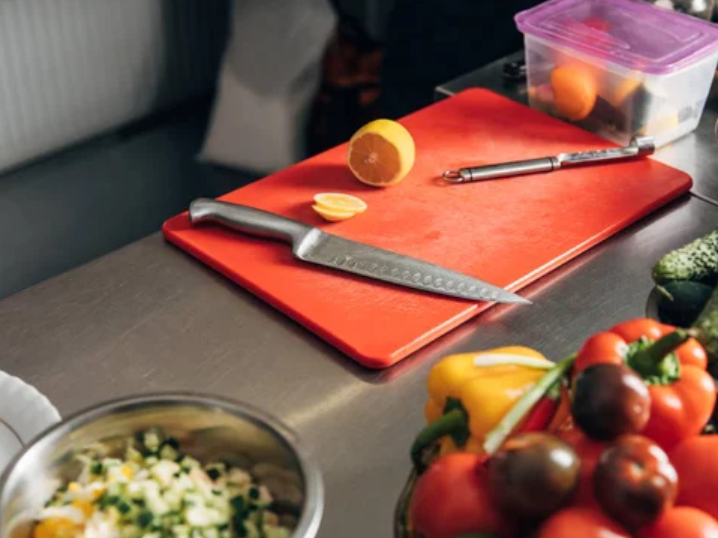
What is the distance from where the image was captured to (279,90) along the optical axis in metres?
2.62

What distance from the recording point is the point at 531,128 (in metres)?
1.36

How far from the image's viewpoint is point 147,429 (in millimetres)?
718

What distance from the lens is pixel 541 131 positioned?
1.36 metres

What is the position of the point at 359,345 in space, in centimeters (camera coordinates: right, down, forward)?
(0, 7, 96)

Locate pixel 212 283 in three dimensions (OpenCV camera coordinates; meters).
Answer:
(-0.16, 0.02, 1.06)

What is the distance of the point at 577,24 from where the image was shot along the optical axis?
1362 millimetres

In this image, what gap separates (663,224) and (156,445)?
717mm

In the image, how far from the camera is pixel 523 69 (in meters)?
1.51

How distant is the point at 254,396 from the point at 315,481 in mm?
274

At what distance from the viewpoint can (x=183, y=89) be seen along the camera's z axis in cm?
300

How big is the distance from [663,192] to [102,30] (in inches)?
75.8

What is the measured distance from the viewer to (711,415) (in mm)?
752

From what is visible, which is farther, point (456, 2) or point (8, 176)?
point (8, 176)

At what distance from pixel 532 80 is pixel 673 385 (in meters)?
0.82

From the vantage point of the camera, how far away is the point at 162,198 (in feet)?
8.79

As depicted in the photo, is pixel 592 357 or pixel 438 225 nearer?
pixel 592 357

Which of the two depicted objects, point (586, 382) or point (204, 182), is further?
point (204, 182)

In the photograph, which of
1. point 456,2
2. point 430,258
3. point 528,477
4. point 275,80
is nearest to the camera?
point 528,477

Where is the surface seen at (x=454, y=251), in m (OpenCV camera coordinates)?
(0.11, -0.02, 1.10)

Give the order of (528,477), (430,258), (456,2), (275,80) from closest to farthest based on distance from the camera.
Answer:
(528,477) < (430,258) < (456,2) < (275,80)

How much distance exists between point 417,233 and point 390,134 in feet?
0.45

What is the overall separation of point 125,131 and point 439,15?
119cm
